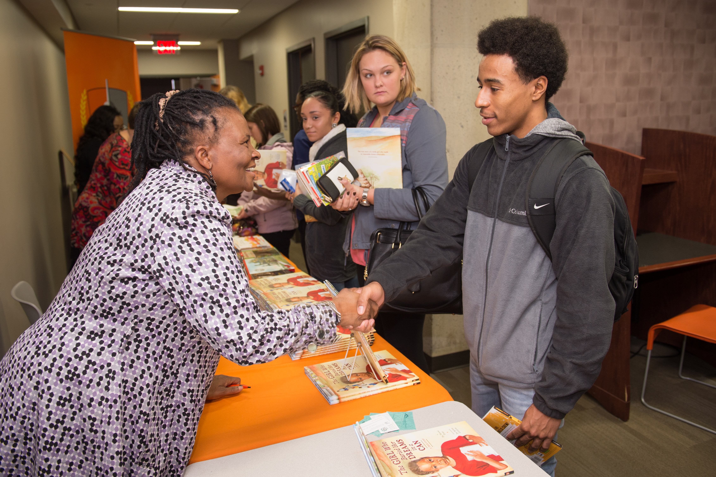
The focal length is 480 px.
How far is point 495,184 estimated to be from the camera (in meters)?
1.41

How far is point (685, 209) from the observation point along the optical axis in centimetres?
346

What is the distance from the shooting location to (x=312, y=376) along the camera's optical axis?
1.55 m

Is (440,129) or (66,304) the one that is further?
(440,129)

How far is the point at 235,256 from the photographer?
1091 mm

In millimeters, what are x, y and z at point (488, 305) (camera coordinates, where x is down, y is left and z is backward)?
(200, -388, -1435)

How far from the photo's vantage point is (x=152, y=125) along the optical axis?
121 cm

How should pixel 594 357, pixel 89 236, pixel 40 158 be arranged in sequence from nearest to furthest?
pixel 594 357
pixel 89 236
pixel 40 158

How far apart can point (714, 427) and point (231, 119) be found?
305 cm

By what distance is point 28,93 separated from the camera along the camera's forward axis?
14.8ft

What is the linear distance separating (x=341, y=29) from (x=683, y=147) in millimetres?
4045

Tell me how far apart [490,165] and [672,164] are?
2774 millimetres

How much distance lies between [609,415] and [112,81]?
261 inches

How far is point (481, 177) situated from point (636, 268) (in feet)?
1.64

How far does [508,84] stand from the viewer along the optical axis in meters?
1.33

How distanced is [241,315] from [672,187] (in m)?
3.60

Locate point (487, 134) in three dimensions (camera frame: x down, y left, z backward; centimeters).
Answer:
(-71, -88, -327)

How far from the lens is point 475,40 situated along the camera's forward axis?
3.07m

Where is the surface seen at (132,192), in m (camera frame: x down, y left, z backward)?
(-0.11, 0.54, -1.15)

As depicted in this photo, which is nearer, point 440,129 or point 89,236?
point 440,129

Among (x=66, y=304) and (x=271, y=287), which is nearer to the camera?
(x=66, y=304)

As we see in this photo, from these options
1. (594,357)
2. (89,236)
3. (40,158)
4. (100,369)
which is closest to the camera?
(100,369)

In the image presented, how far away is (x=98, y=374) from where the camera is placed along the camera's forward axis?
1016 millimetres
